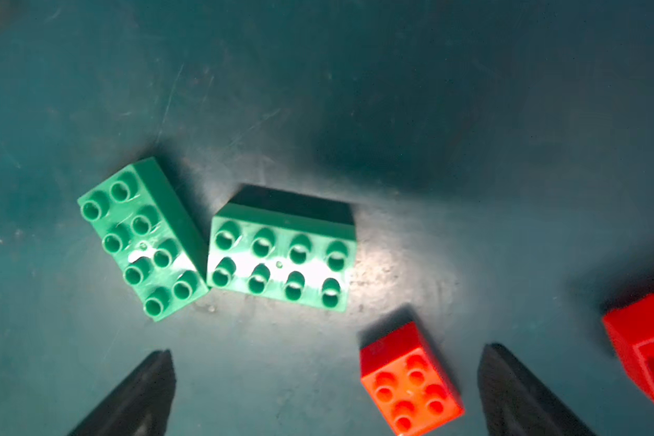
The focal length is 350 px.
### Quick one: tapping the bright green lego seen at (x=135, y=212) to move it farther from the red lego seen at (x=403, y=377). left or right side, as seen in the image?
Right.

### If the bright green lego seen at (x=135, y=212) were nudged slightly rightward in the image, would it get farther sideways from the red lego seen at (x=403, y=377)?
No.

